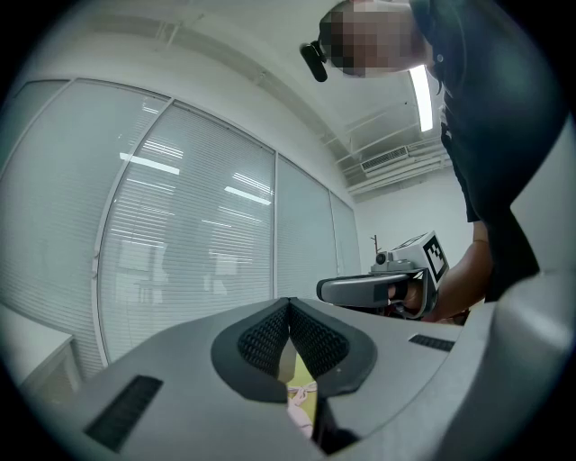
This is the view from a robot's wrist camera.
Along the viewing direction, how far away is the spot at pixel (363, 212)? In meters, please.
Roughly 2.60 m from the viewpoint.
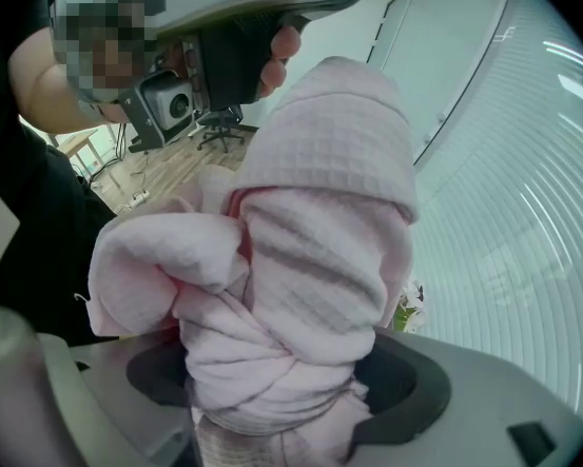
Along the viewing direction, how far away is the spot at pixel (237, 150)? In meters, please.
Roughly 1.99 m from the viewpoint.
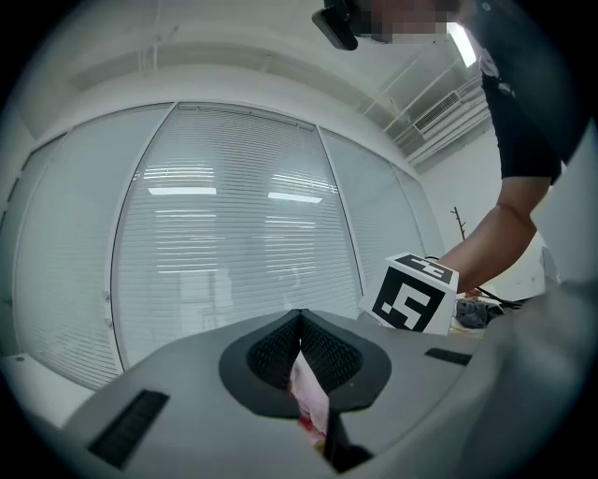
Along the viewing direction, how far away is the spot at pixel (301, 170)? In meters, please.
Roughly 0.74 m from the viewpoint.
